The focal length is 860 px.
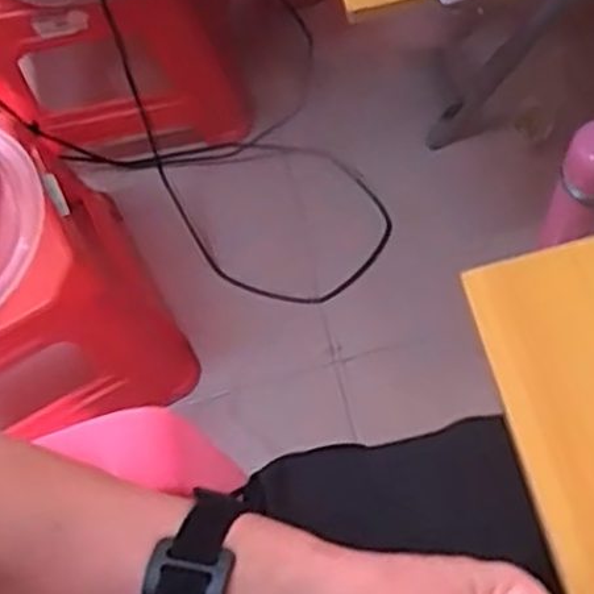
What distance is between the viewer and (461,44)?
982 millimetres

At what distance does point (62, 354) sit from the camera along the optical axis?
0.80 m

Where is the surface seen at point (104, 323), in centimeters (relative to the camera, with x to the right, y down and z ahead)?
(-18.0, 2.2, 85.0)

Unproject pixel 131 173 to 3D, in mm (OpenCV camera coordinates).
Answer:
(-201, -154, 1072)

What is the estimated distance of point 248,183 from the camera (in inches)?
41.70

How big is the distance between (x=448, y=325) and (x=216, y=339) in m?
0.26

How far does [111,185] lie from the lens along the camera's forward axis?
42.10 inches

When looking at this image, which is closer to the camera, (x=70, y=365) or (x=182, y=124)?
(x=70, y=365)

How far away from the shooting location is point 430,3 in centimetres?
100.4

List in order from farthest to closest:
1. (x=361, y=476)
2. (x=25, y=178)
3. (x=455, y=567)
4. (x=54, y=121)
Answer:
(x=54, y=121), (x=25, y=178), (x=361, y=476), (x=455, y=567)

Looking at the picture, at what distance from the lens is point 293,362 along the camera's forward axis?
3.235 ft

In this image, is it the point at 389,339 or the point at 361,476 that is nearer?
the point at 361,476

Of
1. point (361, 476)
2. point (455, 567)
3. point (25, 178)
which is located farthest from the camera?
point (25, 178)

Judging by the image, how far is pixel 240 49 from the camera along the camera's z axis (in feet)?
3.99

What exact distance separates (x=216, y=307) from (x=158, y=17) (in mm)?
337

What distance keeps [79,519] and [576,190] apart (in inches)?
21.64

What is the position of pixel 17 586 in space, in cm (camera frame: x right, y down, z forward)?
(-11.3, 11.8, 38.4)

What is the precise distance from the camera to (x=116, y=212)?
1054mm

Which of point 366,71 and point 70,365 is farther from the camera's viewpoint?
point 366,71

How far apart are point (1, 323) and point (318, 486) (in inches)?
13.10

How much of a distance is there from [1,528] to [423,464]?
246mm

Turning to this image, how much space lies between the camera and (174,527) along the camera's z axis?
38.4cm

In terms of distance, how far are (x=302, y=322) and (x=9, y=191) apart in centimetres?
36.0
